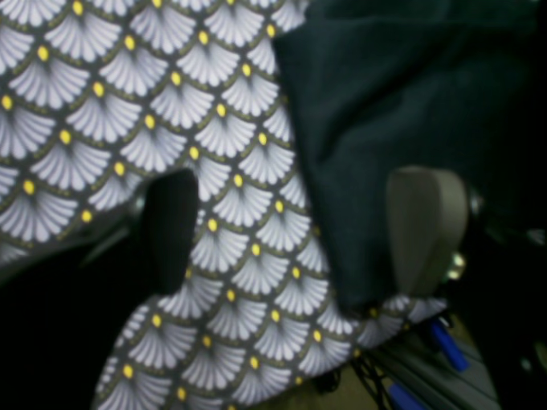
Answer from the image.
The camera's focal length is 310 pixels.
the T-shirt at column 381, row 114 z-depth - 16.7 centimeters
estimated depth of the spot at pixel column 280, row 320 - 17.6 centimeters
the spot at pixel column 107, row 106 depth value - 16.0 centimeters
camera-to-spot at pixel column 202, row 60 distance - 17.0 centimeters
